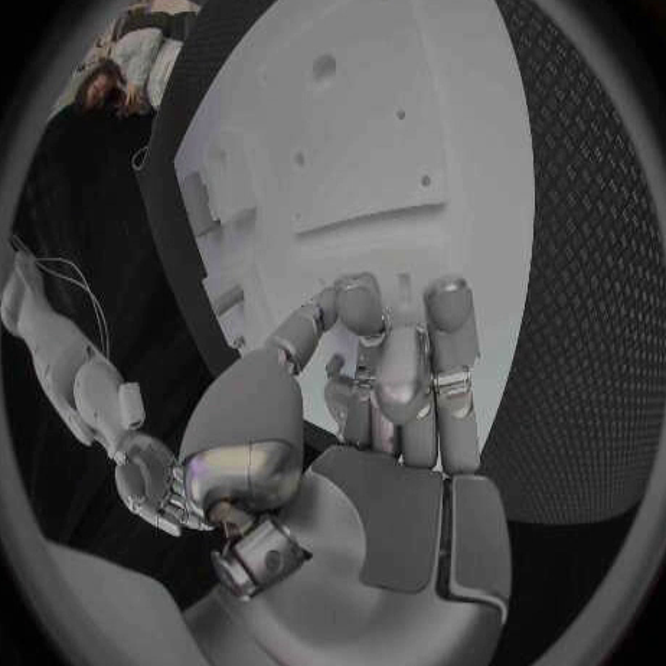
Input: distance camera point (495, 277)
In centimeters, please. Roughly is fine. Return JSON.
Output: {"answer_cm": 9}
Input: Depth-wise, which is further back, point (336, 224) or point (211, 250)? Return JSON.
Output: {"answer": "point (211, 250)"}
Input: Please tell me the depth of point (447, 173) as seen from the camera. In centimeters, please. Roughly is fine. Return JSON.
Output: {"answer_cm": 8}
